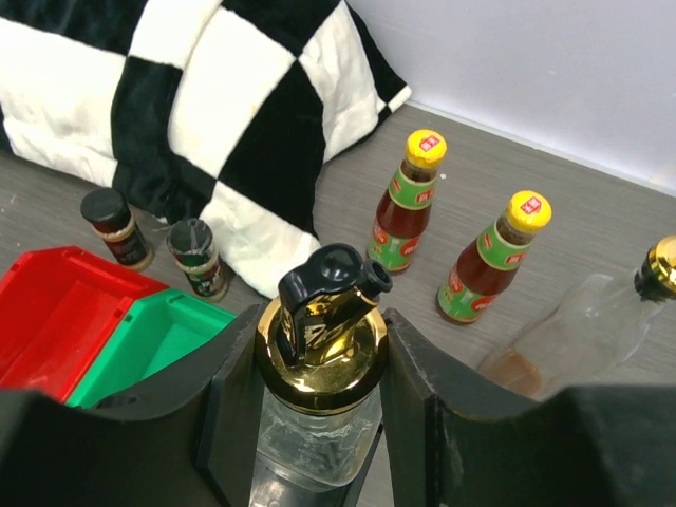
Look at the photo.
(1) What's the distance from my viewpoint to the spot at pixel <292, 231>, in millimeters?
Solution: 461 millimeters
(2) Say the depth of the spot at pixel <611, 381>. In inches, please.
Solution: 19.1 inches
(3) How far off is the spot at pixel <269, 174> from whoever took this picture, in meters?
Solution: 0.439 meters
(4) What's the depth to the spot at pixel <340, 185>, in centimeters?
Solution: 58.3 centimeters
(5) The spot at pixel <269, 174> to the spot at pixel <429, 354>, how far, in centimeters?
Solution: 36.4 centimeters
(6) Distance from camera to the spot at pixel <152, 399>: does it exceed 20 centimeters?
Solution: no
